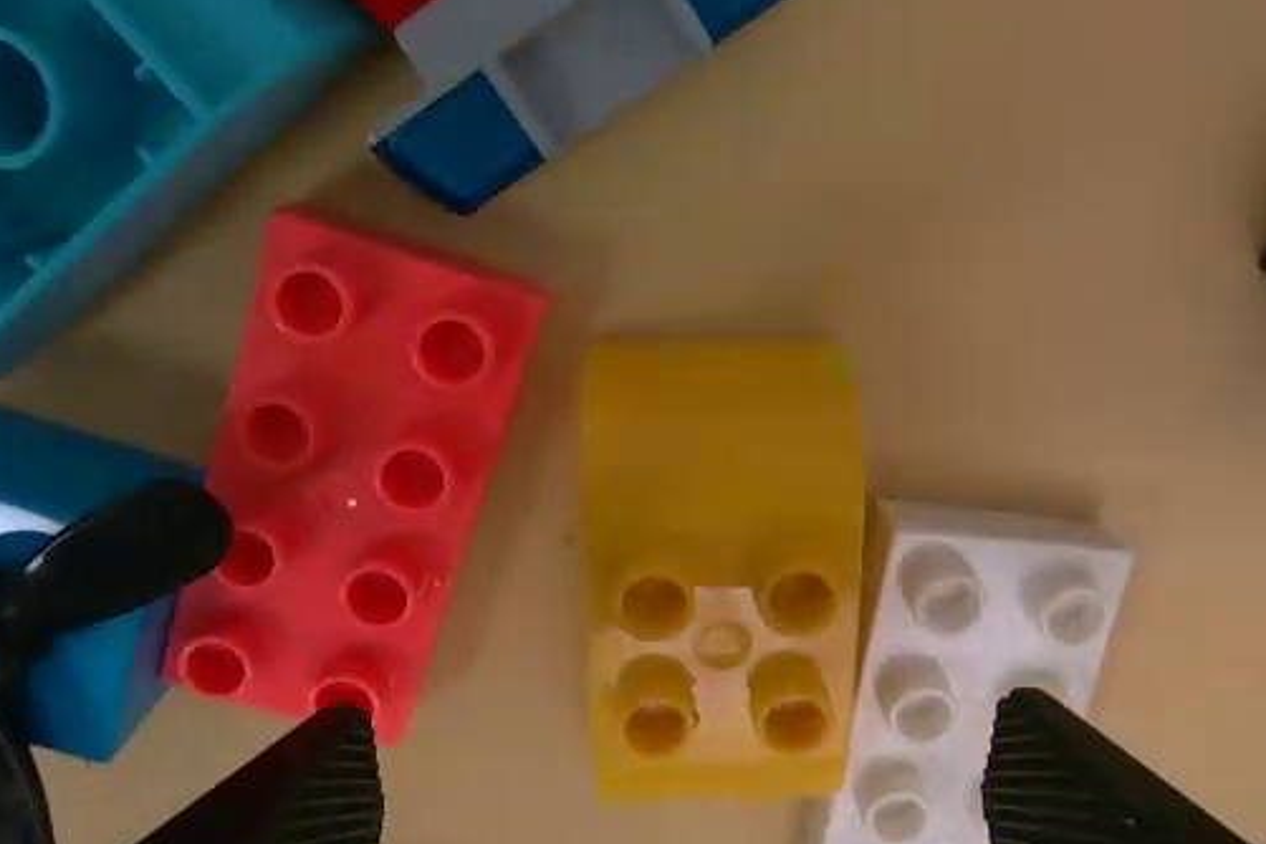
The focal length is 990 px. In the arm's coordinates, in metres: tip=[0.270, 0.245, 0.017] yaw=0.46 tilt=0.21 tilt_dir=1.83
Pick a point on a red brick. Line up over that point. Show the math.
Red brick: pixel (357, 458)
Going straight down, the gripper lands at: (677, 641)
Offset right in the image ≈ -0.037 m
Offset up in the image ≈ 0.020 m
Image right, in the arm's axes = (cos(yaw), sin(yaw)) = (cos(0.46), sin(0.46)) = (0.896, 0.444)
Image up, in the arm's axes = (-sin(yaw), cos(yaw)) = (-0.444, 0.896)
Move = offset right × image right + offset up × image up = -0.037 × (0.896, 0.444) + 0.020 × (-0.444, 0.896) = (-0.042, 0.001) m
Goal = tip + move = (0.270, 0.245) + (-0.042, 0.001) = (0.228, 0.246) m
Distance to move = √((-0.042)² + 0.001²) = 0.042 m
Lined up before moving (within 0.02 m)? 0.042 ≥ 0.02, so no
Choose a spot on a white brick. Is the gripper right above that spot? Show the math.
White brick: pixel (951, 713)
Going straight down, the gripper lands at: (677, 641)
Offset right in the image ≈ 0.037 m
Offset up in the image ≈ -0.016 m
Image right, in the arm's axes = (cos(yaw), sin(yaw)) = (cos(0.46), sin(0.46)) = (0.896, 0.444)
Image up, in the arm's axes = (-sin(yaw), cos(yaw)) = (-0.444, 0.896)
Move = offset right × image right + offset up × image up = 0.037 × (0.896, 0.444) + (-0.016) × (-0.444, 0.896) = (0.040, 0.002) m
Goal = tip + move = (0.270, 0.245) + (0.040, 0.002) = (0.310, 0.247) m
Distance to move = √(0.040² + 0.002²) = 0.040 m
Lined up (within 0.02 m)? 0.040 ≥ 0.02, so no
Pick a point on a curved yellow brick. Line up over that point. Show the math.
Curved yellow brick: pixel (723, 562)
Going straight down, the gripper lands at: (677, 641)
Offset right in the image ≈ 0.006 m
Offset up in the image ≈ 0.010 m
Image right, in the arm's axes = (cos(yaw), sin(yaw)) = (cos(0.46), sin(0.46)) = (0.896, 0.444)
Image up, in the arm's axes = (-sin(yaw), cos(yaw)) = (-0.444, 0.896)
Move = offset right × image right + offset up × image up = 0.006 × (0.896, 0.444) + 0.010 × (-0.444, 0.896) = (0.001, 0.012) m
Goal = tip + move = (0.270, 0.245) + (0.001, 0.012) = (0.271, 0.257) m
Distance to move = √(0.001² + 0.012²) = 0.012 m
Lined up before moving (within 0.02 m)? 0.012 < 0.02, so yes
